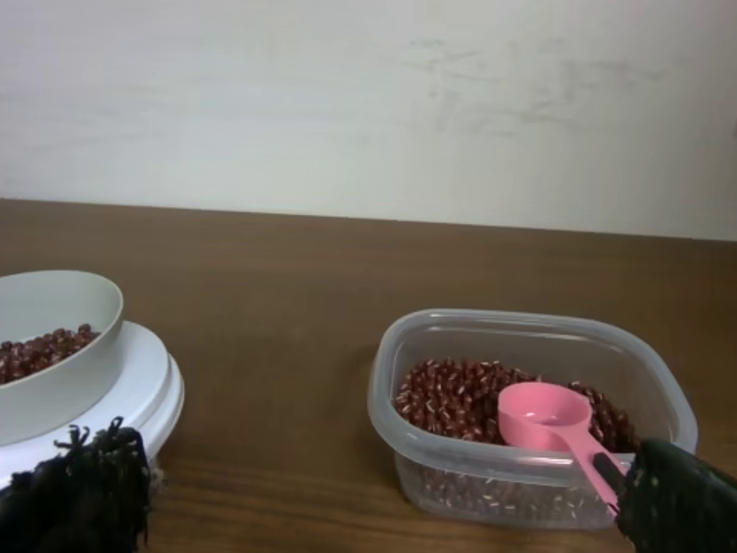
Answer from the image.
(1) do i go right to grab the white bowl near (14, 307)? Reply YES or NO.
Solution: NO
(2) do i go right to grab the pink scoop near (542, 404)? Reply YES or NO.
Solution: YES
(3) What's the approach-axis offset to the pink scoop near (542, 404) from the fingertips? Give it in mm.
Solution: 146 mm along the approach axis.
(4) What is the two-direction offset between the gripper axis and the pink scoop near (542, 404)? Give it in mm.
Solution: Aligning the claw with the pink scoop near (542, 404) in gripper coordinates takes 80 mm right and 105 mm down.
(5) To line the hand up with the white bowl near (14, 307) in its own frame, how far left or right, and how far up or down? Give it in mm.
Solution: It's 246 mm left and 80 mm down in the gripper's frame.
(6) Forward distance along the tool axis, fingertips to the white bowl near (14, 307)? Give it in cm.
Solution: About 20.7 cm, forward only.
